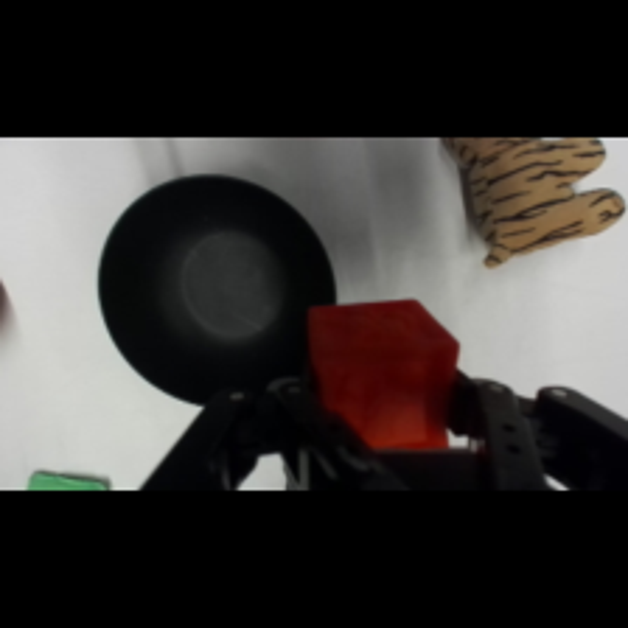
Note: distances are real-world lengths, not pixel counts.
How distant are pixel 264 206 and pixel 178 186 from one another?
6.0 cm

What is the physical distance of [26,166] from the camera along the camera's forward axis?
0.29 meters

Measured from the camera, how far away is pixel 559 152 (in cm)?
22.7

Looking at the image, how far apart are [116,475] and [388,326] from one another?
0.37m

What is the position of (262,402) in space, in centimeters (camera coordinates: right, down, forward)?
(-1.8, 2.8, 11.4)

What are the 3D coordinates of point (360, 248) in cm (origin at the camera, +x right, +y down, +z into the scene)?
(4.0, -6.2, 30.0)

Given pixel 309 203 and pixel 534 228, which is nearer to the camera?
pixel 534 228

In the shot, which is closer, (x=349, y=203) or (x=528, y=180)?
(x=528, y=180)

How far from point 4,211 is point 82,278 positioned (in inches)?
3.27

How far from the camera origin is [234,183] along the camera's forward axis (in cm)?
23.3

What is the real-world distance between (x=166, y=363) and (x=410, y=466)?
0.25 meters

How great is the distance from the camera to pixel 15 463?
0.36 m

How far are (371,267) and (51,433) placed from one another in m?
0.36

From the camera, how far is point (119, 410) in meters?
0.34

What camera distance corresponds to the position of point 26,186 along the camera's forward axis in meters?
0.29

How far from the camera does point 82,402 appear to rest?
342 mm

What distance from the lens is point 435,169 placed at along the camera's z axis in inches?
11.16

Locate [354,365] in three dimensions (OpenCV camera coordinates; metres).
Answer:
(0.014, 0.017, 0.119)

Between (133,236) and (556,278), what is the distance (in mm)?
357

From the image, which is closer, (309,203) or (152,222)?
(152,222)

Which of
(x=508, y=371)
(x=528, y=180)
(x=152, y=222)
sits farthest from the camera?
(x=508, y=371)

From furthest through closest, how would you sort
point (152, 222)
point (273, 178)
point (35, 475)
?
point (35, 475), point (273, 178), point (152, 222)

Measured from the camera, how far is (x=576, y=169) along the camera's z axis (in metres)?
0.23
